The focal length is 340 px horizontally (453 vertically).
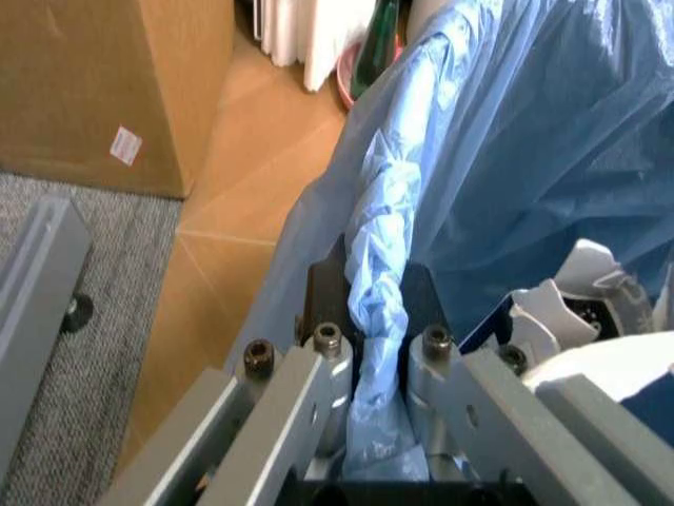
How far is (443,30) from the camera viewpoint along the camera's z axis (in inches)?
5.61

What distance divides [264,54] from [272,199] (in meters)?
0.295

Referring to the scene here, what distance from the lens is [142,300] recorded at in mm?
453

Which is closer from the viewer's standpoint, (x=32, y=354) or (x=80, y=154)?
(x=32, y=354)

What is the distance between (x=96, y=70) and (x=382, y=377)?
44.4 cm

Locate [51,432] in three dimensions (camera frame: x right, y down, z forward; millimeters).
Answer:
(-312, 147, 372)

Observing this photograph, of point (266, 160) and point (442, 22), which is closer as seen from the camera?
point (442, 22)

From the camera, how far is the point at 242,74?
0.678 meters

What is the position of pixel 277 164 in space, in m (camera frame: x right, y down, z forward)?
(-0.099, -0.117, 0.593)

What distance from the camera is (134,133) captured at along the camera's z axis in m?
0.442

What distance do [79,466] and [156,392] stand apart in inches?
3.46

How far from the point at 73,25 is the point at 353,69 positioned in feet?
1.476

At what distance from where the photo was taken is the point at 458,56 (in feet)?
0.485

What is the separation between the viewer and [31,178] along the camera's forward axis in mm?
496

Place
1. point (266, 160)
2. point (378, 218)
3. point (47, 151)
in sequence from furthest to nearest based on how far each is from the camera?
point (266, 160)
point (47, 151)
point (378, 218)

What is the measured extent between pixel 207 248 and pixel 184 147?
112mm

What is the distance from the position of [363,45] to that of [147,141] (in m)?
0.391

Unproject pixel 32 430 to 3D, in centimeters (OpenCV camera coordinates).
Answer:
(-33.0, 14.4, 36.9)

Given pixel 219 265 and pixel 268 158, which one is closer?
pixel 219 265

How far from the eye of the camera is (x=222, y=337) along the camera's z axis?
1.471ft

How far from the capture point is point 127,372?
0.413 m

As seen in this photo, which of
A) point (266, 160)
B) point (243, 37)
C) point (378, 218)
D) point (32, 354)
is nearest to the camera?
point (378, 218)

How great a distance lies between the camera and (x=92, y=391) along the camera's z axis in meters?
0.397
